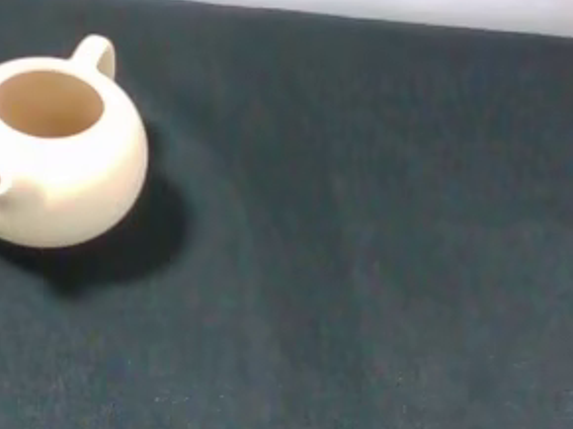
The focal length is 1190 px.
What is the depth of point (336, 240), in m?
0.527
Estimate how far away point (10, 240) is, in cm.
49.1
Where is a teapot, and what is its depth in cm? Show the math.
Position in the image: (46, 153)
Endpoints: (14, 61), (75, 244)
Size in pixels = sqrt((75 - 14)**2 + (244 - 61)**2) = 193 px
Actual size ~ 8.1 cm
Distance from the camera = focal length * actual size / size in pixels = 1190 * 8.1 / 193 = 49.9 cm
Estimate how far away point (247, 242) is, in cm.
52.3
